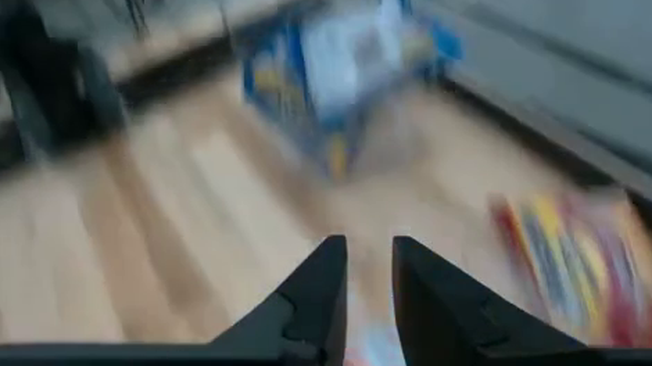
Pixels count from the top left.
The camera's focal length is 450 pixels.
I need the actual distance from the surface at 113,135 to the surface at 260,22, not the on-screen one. ~26.2 cm
what's the real distance the surface at 271,311 to the surface at 543,11 ~264.0 cm
How far is the surface at 46,214 located from the surface at 637,2? ~278.7 cm
Guess how far the surface at 315,125 is from the lens. ~42.1 cm
